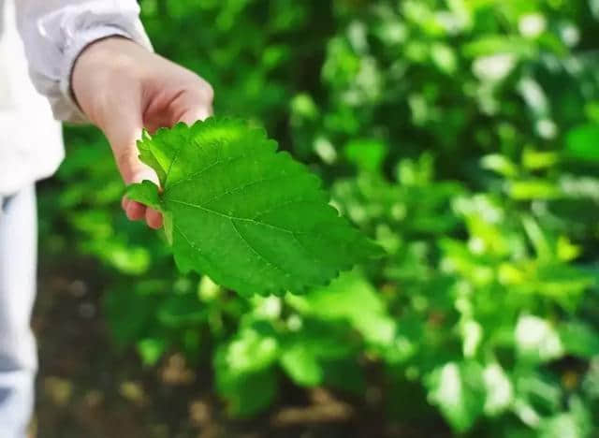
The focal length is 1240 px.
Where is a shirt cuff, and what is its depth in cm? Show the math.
Pixel: (69, 65)
Endpoints: (61, 116), (96, 27)
Span in pixels = √((96 - 61)² + (116 - 27)²) = 96 px
Actual span ≈ 7.8 cm
Depth = focal length × actual span / span in pixels = 1240 × 7.8 / 96 = 100.8 cm
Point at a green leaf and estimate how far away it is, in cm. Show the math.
Pixel: (246, 210)
Endpoints: (139, 142), (343, 270)
Span in pixels = √((343 - 139)² + (270 - 142)²) = 241 px
Actual span ≈ 15.7 cm
Depth = focal length × actual span / span in pixels = 1240 × 15.7 / 241 = 80.8 cm
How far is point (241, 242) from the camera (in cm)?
81.1
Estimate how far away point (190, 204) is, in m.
0.811
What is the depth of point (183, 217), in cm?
81.1
